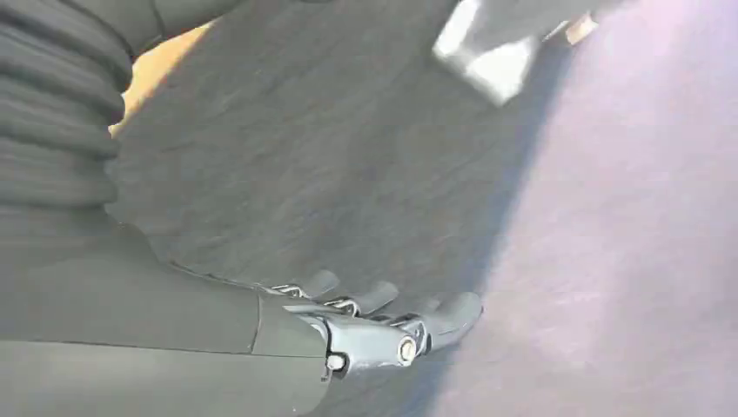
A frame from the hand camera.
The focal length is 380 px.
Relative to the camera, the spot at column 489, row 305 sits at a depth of 4.1 ft.
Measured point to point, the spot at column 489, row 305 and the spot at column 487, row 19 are 3.0 ft apart.
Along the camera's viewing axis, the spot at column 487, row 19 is 3.9 ft out.
